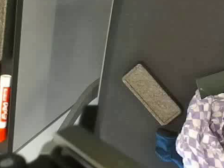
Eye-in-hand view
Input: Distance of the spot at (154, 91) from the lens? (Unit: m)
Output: 0.663
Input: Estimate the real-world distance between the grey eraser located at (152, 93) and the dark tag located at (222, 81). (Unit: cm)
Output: 13.4
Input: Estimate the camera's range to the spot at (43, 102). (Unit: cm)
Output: 94.8
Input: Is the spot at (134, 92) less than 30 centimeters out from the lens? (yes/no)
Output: no
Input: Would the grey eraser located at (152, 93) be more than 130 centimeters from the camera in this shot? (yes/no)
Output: no
